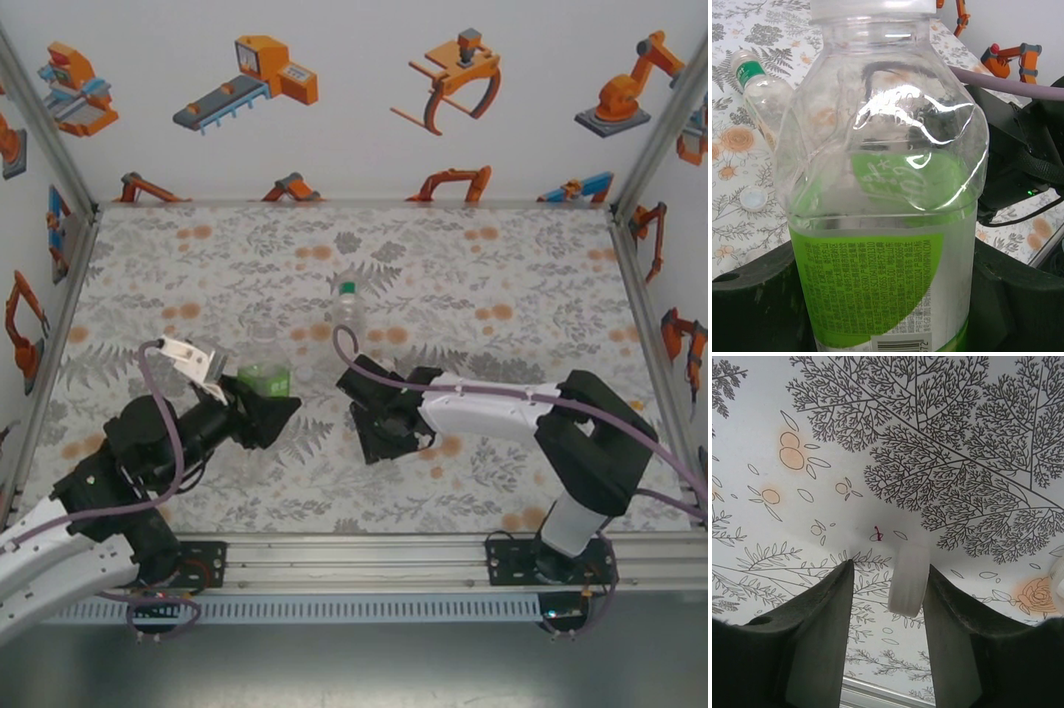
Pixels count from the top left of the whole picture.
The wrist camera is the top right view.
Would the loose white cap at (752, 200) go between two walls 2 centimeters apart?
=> nope
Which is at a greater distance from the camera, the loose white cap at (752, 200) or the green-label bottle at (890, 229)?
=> Looks like the loose white cap.
